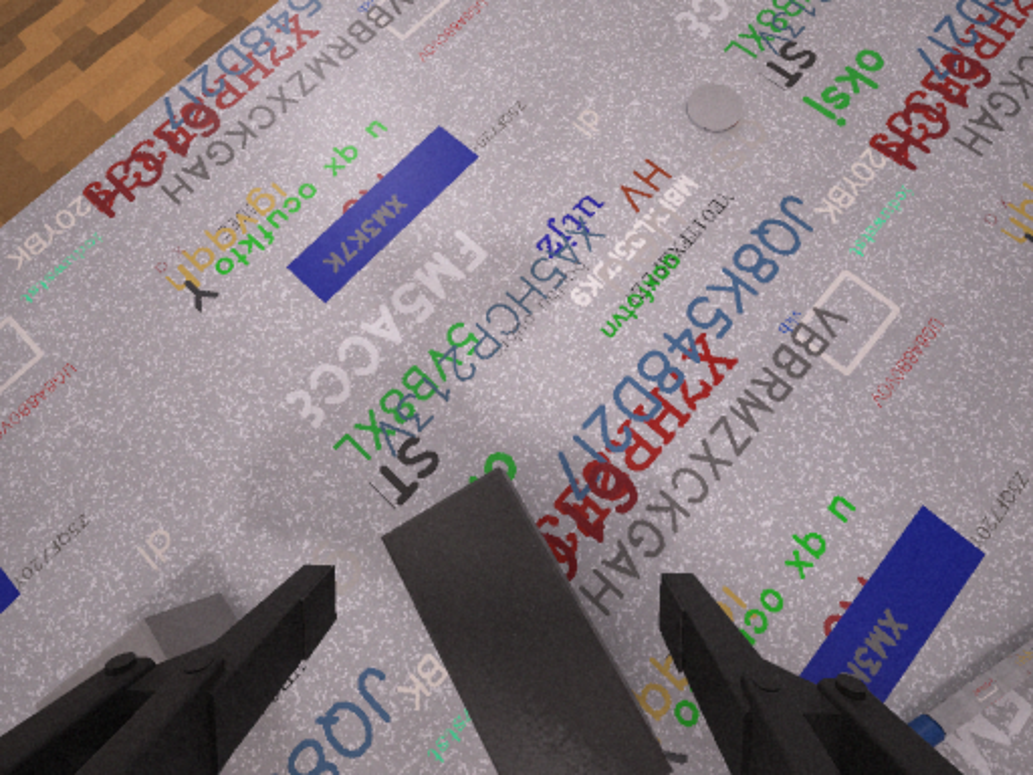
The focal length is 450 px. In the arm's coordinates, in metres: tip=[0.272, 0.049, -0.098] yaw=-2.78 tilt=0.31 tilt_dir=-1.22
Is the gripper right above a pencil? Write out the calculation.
Pencil: pixel (975, 695)
Going straight down, the gripper lands at: (496, 595)
Offset right in the picture: about 0.156 m
Offset up in the picture: about -0.034 m
Picture right, in the arm's axes = (cos(yaw), sin(yaw)) = (cos(-2.78), sin(-2.78)) = (-0.935, -0.354)
Picture up, in the arm's axes = (-sin(yaw), cos(yaw)) = (0.354, -0.935)
Move = offset right * picture right + offset up * picture up = 0.156 * (-0.935, -0.354) + (-0.034) * (0.354, -0.935) = (-0.158, -0.023) m
New position = tip + move = (0.272, 0.049) + (-0.158, -0.023) = (0.114, 0.026) m
Length of the move = sqrt((-0.158)^2 + (-0.023)^2) = 0.160 m
Lined up (within 0.02 m)? 0.160 >= 0.02, so no
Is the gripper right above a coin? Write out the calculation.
Coin: pixel (715, 107)
Going straight down, the gripper lands at: (496, 595)
Offset right in the picture: about 0.093 m
Offset up in the picture: about 0.200 m
Picture right, in the arm's axes = (cos(yaw), sin(yaw)) = (cos(-2.78), sin(-2.78)) = (-0.935, -0.354)
Picture up, in the arm's axes = (-sin(yaw), cos(yaw)) = (0.354, -0.935)
Move = offset right * picture right + offset up * picture up = 0.093 * (-0.935, -0.354) + 0.200 * (0.354, -0.935) = (-0.016, -0.220) m
New position = tip + move = (0.272, 0.049) + (-0.016, -0.220) = (0.256, -0.171) m
Length of the move = sqrt((-0.016)^2 + (-0.220)^2) = 0.221 m
Lined up (within 0.02 m)? 0.221 >= 0.02, so no
